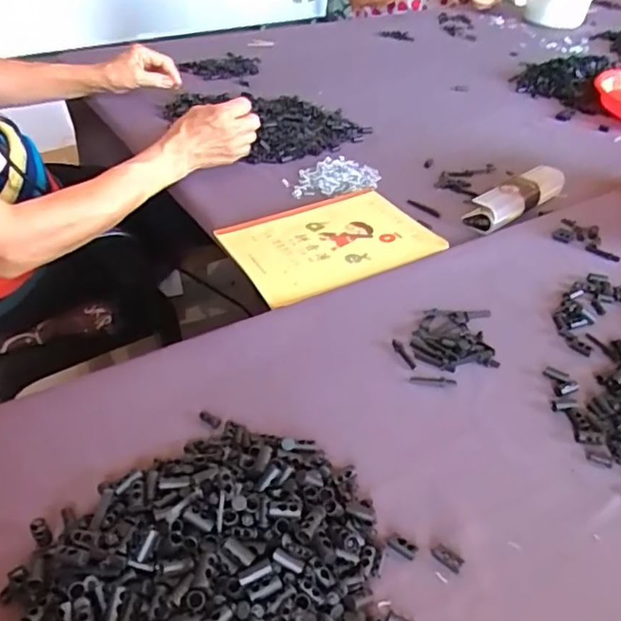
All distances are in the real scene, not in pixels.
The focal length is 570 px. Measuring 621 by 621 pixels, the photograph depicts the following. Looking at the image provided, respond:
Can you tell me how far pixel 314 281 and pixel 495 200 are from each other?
0.263 m

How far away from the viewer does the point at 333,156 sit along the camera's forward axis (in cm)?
80.4

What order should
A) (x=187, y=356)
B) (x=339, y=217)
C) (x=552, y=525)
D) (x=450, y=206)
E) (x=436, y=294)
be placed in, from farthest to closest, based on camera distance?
(x=450, y=206), (x=339, y=217), (x=436, y=294), (x=187, y=356), (x=552, y=525)

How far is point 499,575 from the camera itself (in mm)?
338

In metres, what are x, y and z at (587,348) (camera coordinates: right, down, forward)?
(0.242, 0.033, 0.494)

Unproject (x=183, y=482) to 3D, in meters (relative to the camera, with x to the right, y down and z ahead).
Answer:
(-0.079, 0.107, 0.351)

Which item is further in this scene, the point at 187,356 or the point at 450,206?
the point at 450,206

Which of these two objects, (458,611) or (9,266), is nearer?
(458,611)

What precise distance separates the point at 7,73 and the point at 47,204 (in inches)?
16.14

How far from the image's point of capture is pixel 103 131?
1075 millimetres

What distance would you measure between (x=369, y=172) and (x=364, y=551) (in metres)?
0.541

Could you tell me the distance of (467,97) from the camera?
1.043 meters

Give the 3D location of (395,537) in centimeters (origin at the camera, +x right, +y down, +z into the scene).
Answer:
(5.2, 14.0, 34.8)

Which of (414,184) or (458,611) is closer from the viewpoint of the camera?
(458,611)

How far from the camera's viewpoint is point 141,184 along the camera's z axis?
658 mm

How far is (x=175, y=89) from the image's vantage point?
899mm

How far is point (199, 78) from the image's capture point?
104.1 cm

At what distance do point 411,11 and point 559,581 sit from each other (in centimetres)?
165.0

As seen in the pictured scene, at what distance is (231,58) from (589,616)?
1.085m

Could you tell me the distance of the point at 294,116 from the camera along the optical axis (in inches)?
34.84

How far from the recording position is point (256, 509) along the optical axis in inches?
12.97

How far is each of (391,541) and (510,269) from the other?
0.339m

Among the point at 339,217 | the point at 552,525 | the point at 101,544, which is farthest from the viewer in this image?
the point at 339,217
